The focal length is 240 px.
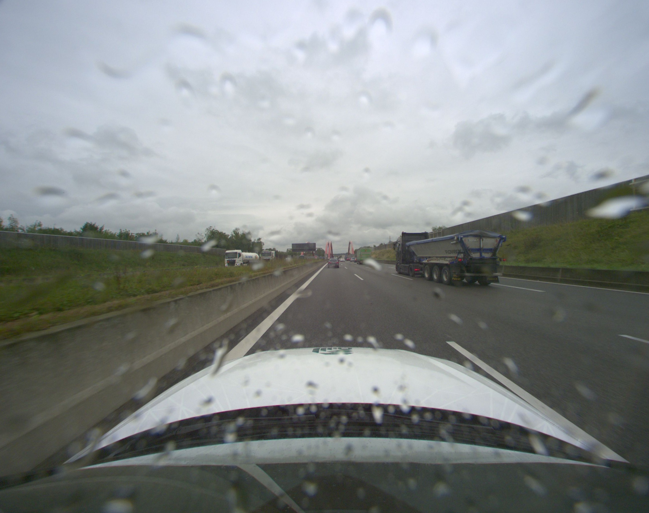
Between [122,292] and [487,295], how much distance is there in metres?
11.6

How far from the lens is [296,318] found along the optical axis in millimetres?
6157

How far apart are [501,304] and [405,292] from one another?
343 centimetres

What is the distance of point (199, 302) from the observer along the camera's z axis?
14.2 ft

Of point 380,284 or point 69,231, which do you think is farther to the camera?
point 69,231

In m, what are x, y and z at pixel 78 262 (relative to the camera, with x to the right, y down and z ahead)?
(-27.96, 0.79, 27.10)

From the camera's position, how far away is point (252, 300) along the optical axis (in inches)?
276

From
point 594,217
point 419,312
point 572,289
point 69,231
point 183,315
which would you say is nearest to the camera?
point 183,315

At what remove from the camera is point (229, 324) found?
16.8ft

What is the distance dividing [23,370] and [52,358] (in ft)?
0.62

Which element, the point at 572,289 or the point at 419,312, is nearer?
the point at 419,312

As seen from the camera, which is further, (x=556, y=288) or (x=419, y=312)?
(x=556, y=288)

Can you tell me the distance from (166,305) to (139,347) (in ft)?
2.26

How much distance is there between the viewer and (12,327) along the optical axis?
8.17 feet

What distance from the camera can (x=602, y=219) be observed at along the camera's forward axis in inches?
761

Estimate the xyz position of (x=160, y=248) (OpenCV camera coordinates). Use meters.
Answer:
(-30.95, -1.19, 44.68)

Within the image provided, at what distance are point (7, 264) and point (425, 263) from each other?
3568 cm

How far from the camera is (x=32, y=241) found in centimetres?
2508

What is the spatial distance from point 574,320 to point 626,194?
22.5 meters

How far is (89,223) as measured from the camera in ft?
125

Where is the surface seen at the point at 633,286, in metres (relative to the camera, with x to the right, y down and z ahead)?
(14.25, 1.44, 11.35)

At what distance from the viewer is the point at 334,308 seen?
735 centimetres

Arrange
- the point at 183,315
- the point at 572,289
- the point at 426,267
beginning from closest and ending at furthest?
the point at 183,315 → the point at 572,289 → the point at 426,267
